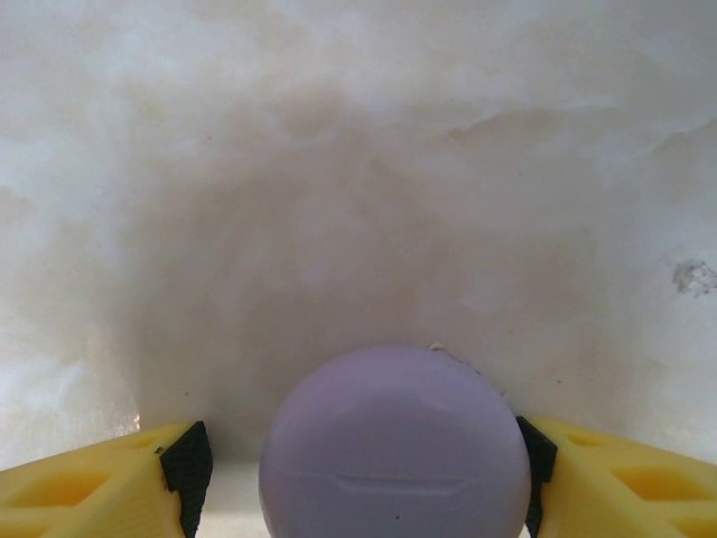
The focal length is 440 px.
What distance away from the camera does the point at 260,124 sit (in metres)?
0.08

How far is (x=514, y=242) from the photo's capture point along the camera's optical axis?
0.278 feet

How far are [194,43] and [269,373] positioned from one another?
0.210 feet

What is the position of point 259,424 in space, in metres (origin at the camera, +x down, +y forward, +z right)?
(0.031, 0.092, -0.021)

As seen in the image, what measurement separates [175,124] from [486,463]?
8.2 centimetres

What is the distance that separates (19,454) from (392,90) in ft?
0.35

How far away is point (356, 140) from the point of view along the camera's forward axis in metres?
0.08

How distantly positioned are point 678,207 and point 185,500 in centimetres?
10.9

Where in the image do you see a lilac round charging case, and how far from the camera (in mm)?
[394, 453], 73 mm

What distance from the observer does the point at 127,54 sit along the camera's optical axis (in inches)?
3.11

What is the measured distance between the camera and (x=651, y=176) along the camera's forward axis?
8.3 cm

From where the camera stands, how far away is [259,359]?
0.293 feet

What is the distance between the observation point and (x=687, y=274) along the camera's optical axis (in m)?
0.09

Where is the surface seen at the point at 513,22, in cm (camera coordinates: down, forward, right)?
(-4.5, 7.8, 2.8)

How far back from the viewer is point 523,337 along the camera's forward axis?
88mm
